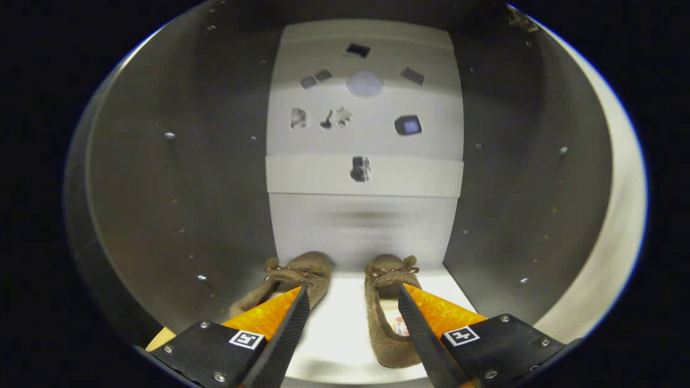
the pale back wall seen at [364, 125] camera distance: 30.0 centimeters.
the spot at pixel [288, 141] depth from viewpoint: 31.2 centimeters.
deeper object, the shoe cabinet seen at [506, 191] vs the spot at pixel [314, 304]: The spot at pixel [314, 304].
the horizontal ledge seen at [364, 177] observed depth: 31.0 centimeters.
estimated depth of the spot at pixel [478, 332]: 5.2 centimeters.
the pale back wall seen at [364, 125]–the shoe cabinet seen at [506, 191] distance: 23.2 centimeters.
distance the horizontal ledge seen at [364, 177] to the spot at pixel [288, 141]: 14.0 centimeters.
